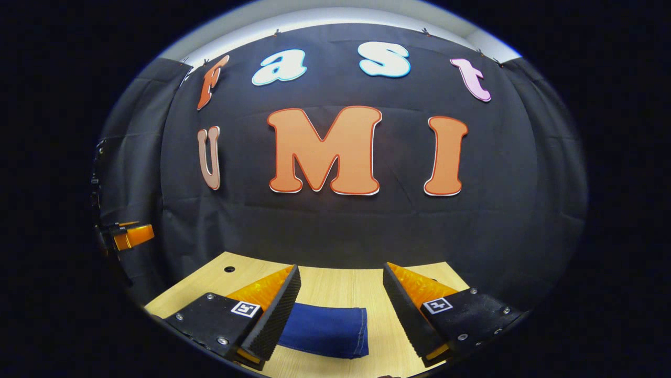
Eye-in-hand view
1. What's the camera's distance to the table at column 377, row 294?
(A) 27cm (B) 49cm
B
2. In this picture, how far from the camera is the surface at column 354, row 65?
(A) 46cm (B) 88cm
A
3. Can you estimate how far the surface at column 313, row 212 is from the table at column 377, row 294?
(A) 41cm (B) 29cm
A
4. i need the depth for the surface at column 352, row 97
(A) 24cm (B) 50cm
B
